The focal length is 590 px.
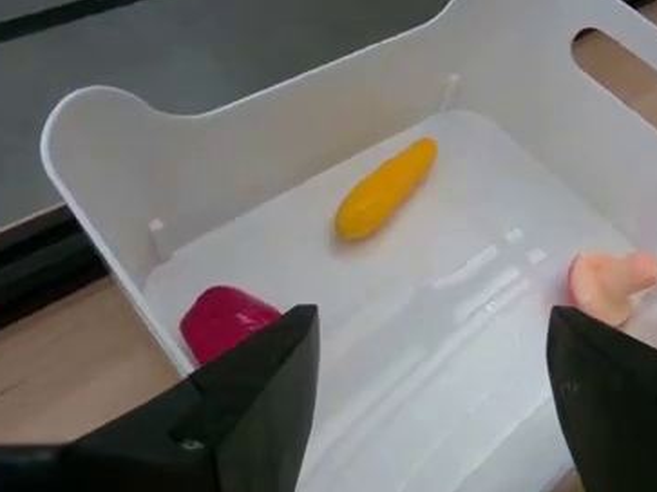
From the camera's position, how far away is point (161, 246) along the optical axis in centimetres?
20.9

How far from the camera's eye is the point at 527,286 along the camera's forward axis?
227 mm

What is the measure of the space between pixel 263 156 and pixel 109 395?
9.3 centimetres

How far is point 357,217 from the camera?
0.218 metres

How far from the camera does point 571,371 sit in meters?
0.092

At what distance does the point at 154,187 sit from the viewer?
7.43 inches

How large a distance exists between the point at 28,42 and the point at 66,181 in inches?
58.08

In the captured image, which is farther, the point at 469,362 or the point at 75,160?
the point at 469,362

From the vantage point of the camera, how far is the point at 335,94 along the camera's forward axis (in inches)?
8.41

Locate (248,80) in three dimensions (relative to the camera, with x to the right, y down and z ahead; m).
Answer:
(-0.186, -0.396, 1.413)

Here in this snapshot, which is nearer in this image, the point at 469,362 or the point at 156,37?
the point at 469,362

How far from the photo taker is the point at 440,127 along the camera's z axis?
0.266 metres

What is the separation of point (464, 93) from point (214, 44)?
4.327 feet

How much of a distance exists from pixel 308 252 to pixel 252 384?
0.490 ft

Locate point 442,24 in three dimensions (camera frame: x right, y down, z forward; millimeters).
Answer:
(45, -88, 225)

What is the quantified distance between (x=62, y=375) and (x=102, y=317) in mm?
22

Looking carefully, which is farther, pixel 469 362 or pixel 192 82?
pixel 192 82

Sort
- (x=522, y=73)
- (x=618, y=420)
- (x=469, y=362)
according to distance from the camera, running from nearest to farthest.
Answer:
(x=618, y=420) < (x=469, y=362) < (x=522, y=73)

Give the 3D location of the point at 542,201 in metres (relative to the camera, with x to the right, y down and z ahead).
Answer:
(0.094, -0.020, 0.250)

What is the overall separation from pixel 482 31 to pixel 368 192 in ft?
0.283

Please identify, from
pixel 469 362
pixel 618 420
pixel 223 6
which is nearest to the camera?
pixel 618 420

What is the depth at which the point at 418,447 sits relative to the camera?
190 mm

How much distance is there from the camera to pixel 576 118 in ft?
0.774
